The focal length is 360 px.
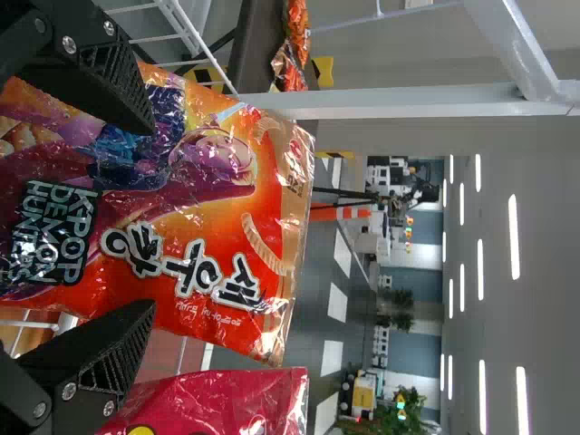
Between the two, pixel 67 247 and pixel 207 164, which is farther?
pixel 207 164

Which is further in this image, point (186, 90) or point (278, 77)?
point (278, 77)

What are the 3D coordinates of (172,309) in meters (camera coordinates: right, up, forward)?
(-0.064, -0.050, 0.189)

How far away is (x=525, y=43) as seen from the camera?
0.179m

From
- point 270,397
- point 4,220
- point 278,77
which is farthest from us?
point 278,77

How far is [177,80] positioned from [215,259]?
10.9 centimetres

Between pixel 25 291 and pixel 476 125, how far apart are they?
1818mm

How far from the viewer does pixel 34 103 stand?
0.174 meters

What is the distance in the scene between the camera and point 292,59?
111.0cm

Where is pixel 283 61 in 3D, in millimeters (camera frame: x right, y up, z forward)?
(-32, 457, 1052)

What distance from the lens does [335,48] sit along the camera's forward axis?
165.2 centimetres

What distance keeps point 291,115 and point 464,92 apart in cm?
11.8

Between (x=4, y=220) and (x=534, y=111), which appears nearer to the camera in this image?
(x=4, y=220)

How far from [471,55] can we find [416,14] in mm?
292

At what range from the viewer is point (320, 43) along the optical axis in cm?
165.9

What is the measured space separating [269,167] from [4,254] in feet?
0.475

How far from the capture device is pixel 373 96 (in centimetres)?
24.5

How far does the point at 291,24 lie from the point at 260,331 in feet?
3.638

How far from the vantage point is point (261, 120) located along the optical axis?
24.2 cm

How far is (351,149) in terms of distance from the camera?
2.079 metres

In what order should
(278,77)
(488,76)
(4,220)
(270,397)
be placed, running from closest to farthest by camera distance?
1. (4,220)
2. (270,397)
3. (278,77)
4. (488,76)

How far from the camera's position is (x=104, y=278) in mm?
183

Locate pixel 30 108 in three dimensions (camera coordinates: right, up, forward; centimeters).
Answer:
(-12.9, 5.2, 17.2)
